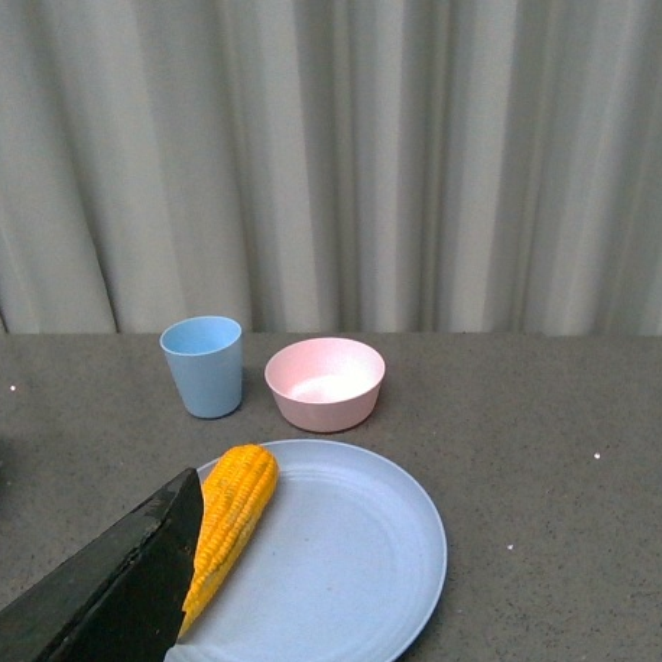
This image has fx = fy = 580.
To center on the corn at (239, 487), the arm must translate left.
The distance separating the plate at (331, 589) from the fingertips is 331 mm.
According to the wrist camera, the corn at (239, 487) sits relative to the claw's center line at 230 mm down.
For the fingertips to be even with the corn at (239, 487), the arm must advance 243 mm.
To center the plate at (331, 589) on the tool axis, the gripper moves 42 mm left and 271 mm down.
